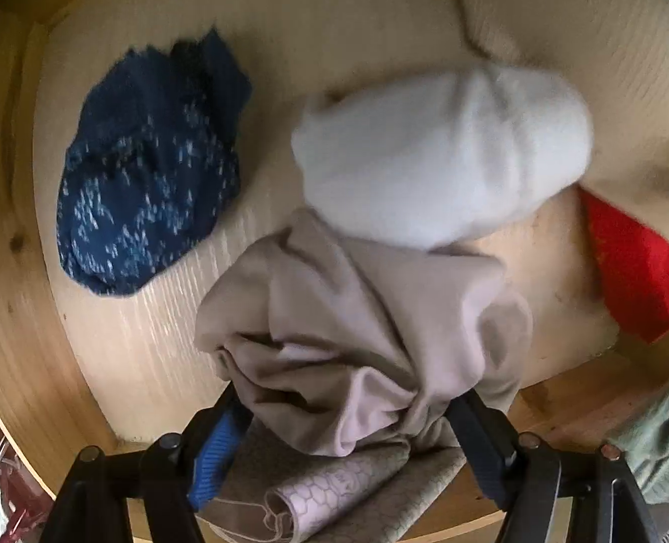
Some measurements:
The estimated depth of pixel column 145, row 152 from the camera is 2.6 in.
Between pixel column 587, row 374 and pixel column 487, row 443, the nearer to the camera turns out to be pixel column 487, row 443.
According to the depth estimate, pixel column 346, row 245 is 3.3 in from the camera.
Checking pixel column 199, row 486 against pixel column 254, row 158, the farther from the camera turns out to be pixel column 254, row 158.
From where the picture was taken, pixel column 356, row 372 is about 2.9 in away.
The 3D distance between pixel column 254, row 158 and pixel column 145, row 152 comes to 1.4 in.
